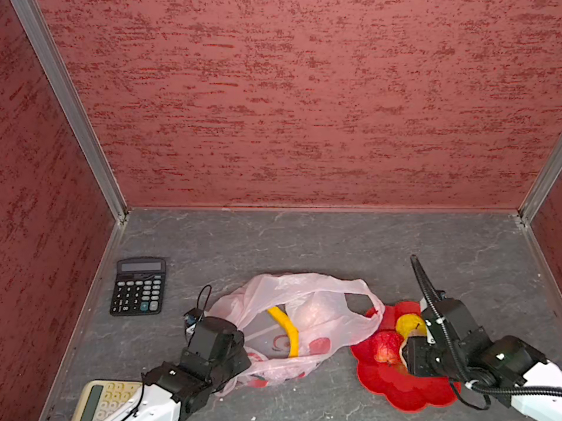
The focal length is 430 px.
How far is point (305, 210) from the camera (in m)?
1.254
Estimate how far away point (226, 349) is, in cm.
68.8
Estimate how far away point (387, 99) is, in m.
0.987
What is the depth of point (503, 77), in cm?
95.7
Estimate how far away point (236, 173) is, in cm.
117.3
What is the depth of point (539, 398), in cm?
52.2
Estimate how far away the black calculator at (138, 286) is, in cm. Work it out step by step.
Real size: about 12.6 cm
Endpoints: (112, 286), (165, 286)
Size in pixels = 165 - 112 = 53 px
Depth = focal length * real size / size in pixels = 430 * 12.6 / 53 = 102.2 cm
